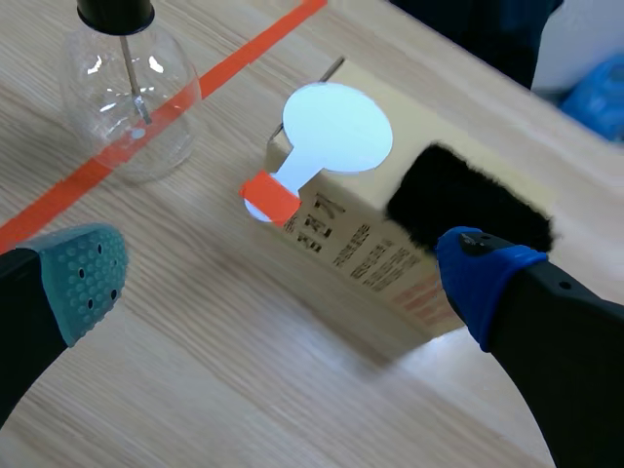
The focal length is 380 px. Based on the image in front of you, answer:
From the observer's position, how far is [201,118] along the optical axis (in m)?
0.345

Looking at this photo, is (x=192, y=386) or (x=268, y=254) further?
(x=268, y=254)

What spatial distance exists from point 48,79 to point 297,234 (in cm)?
26.1

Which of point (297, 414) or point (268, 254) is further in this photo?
point (268, 254)

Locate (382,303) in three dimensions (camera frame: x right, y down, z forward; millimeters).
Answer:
(50, 56, 297)

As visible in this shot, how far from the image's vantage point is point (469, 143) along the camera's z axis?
0.257 metres

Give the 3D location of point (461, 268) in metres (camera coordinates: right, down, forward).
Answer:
(0.038, 0.010, 0.100)

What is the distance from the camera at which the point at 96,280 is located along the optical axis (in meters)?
0.095

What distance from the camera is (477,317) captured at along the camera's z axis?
9.5 centimetres

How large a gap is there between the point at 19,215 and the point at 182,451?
0.202 metres

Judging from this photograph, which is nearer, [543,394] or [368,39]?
[543,394]

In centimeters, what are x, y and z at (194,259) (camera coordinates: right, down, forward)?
(-9.3, 2.1, 28.8)

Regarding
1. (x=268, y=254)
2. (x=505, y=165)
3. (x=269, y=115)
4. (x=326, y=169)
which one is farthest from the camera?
(x=269, y=115)

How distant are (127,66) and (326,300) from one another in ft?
0.679

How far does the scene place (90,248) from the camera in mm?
92

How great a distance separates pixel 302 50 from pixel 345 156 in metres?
0.240

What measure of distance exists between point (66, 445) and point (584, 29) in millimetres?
1552

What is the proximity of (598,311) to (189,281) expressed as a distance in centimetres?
26.1

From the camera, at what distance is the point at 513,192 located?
24.1cm

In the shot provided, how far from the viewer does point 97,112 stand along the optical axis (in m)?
0.248

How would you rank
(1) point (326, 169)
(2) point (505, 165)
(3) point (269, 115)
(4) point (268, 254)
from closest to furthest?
(1) point (326, 169) < (2) point (505, 165) < (4) point (268, 254) < (3) point (269, 115)

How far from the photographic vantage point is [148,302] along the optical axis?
268 millimetres

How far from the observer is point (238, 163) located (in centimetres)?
33.4
